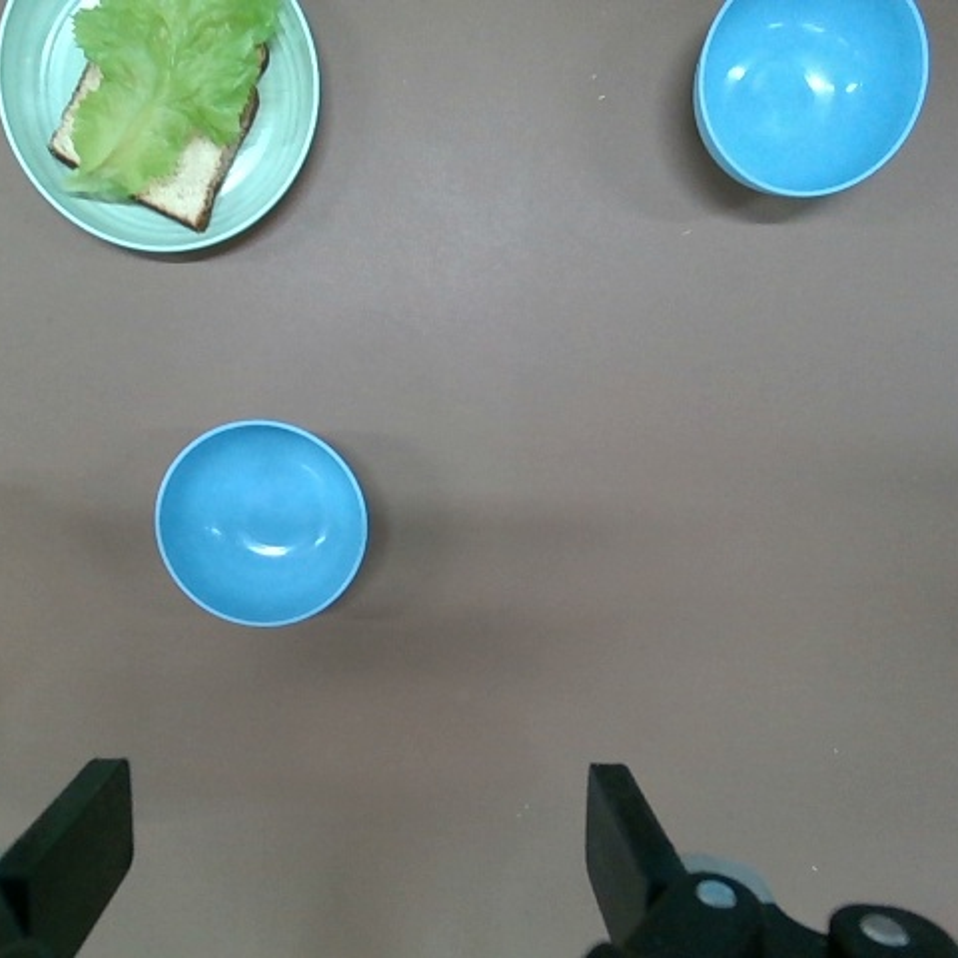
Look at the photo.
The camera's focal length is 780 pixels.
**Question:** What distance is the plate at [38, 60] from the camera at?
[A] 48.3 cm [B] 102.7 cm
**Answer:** [A] 48.3 cm

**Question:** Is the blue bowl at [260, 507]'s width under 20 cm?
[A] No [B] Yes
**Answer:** [B] Yes

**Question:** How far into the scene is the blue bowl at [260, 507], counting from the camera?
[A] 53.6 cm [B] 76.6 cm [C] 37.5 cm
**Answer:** [A] 53.6 cm

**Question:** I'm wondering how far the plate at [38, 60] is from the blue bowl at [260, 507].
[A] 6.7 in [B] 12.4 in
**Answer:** [B] 12.4 in

